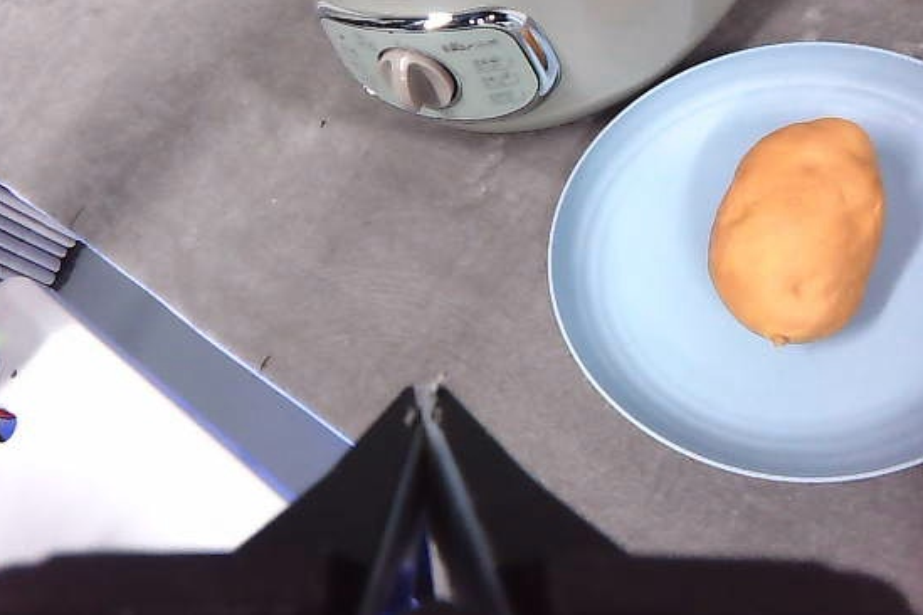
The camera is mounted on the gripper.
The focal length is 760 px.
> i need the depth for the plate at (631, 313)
~36.0 centimeters.
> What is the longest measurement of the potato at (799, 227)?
~9.3 centimeters.
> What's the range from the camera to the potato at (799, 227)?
~28.9 centimeters.
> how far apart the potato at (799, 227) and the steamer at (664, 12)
~11.8 centimeters.
